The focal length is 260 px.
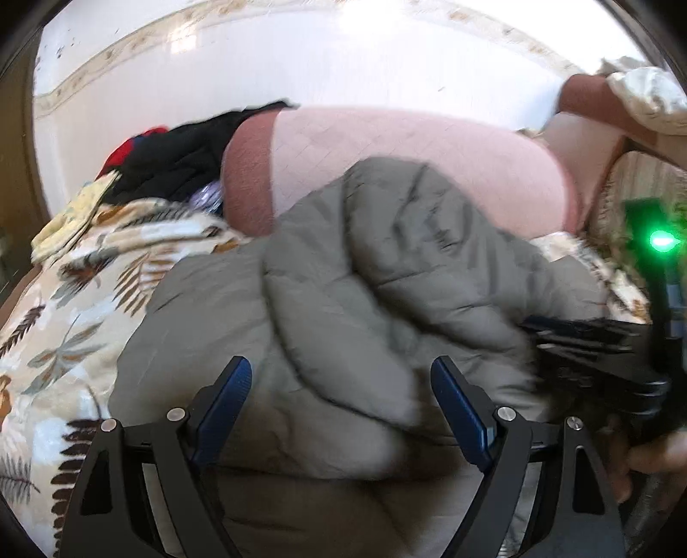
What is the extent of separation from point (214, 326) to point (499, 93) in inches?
35.24

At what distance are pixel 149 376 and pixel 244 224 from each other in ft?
1.119

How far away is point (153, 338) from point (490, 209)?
21.00 inches

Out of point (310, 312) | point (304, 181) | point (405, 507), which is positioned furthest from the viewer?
point (304, 181)

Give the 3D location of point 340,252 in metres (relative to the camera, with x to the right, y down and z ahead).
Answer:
(-0.001, -0.023, 0.171)

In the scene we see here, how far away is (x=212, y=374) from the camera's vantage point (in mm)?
122

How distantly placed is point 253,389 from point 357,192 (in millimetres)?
155

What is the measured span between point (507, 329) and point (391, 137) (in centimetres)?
37.1

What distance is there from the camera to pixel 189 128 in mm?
452

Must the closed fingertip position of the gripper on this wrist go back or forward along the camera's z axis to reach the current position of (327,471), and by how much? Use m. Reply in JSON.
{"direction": "back", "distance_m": 0.039}

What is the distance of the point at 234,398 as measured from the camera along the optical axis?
3.50 inches

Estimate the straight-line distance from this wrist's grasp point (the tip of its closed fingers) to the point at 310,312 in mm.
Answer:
28

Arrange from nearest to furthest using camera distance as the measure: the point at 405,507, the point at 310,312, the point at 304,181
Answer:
the point at 405,507 → the point at 310,312 → the point at 304,181

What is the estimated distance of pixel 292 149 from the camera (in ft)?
1.234

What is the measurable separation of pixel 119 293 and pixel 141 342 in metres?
0.199

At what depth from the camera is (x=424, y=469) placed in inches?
3.65

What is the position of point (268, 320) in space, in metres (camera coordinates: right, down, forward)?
(-0.044, 0.020, 0.153)

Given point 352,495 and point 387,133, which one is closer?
point 352,495

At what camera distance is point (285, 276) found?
0.518 ft

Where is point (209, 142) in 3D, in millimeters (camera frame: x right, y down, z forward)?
(-271, -299, 435)

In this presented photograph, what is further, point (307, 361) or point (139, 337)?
point (139, 337)

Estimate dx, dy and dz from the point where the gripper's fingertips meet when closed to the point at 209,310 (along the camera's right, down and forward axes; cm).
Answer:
(-8.7, -2.0, 2.9)

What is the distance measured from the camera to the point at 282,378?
12.1 cm

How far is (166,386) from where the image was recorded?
0.115 m

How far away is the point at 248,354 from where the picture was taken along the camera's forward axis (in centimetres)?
13.3

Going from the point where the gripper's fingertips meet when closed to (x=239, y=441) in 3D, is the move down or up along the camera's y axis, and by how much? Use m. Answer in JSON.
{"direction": "down", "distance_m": 0.034}

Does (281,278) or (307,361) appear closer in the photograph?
(307,361)
